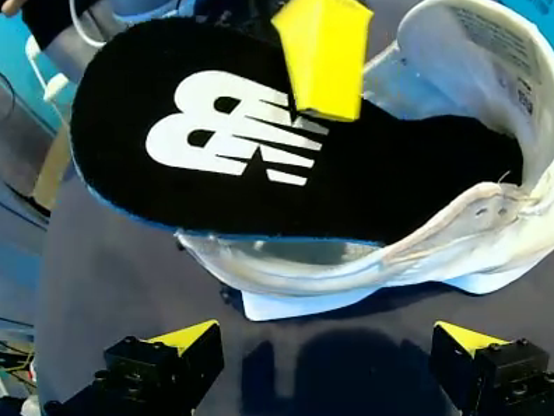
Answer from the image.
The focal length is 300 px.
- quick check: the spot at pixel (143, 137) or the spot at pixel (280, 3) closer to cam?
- Going with the spot at pixel (143, 137).
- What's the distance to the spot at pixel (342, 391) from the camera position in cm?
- 15.5 cm.
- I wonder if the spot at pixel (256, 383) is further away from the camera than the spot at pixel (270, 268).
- yes
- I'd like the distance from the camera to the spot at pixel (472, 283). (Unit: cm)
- It's 14.9 cm away.
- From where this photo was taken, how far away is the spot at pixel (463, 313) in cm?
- Roughly 15.4 cm.
